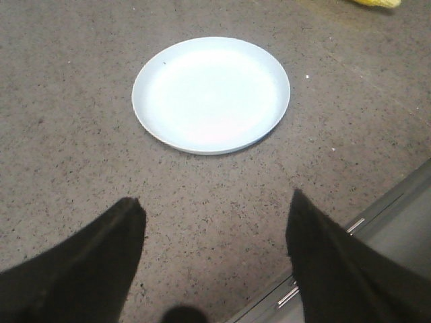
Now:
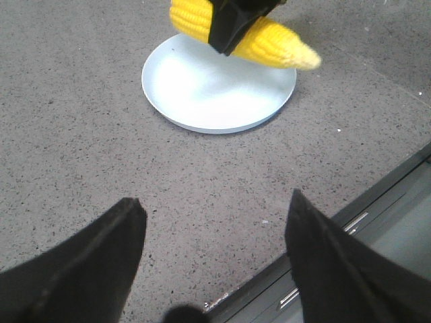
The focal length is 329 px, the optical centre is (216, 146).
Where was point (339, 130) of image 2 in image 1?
[333, 149]
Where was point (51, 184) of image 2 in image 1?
[42, 209]
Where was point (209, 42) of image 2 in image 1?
moved
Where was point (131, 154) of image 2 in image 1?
[122, 176]
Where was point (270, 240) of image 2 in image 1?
[262, 268]
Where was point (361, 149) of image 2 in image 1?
[355, 170]
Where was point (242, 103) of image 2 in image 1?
[235, 120]
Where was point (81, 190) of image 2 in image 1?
[72, 215]
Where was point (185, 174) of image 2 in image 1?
[177, 198]
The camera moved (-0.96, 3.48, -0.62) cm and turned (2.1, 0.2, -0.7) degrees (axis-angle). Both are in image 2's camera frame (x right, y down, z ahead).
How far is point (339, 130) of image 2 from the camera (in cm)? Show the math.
Match in image 1: (333, 149)
Lens distortion: small
With the camera's turn undone = (333, 149) rotated by (-2.1, -0.2, 0.7) degrees = (332, 162)
Shift in y = 162 - 130 = 32 px
Pixels from centre = 162 - 146 = 16 px
Depth = (focal length * move down - pixels from centre * move ahead) / shift = (329 * 3.48 - 16 * (-0.62)) / 32 = (1144.92 - (-9.92)) / 32 = 1154.84 / 32 = 36.1 cm
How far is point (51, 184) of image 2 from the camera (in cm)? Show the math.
Match in image 1: (42, 209)
Lens distortion: small
With the camera's turn undone = (42, 209) rotated by (-2.1, -0.2, 0.7) degrees = (38, 220)
Shift in y = 220 - 184 = 36 px
Pixels from centre = 220 - 146 = 74 px
Depth = (focal length * move down - pixels from centre * move ahead) / shift = (329 * 3.48 - 74 * (-0.62)) / 36 = (1144.92 - (-45.88)) / 36 = 1190.8 / 36 = 33.1 cm
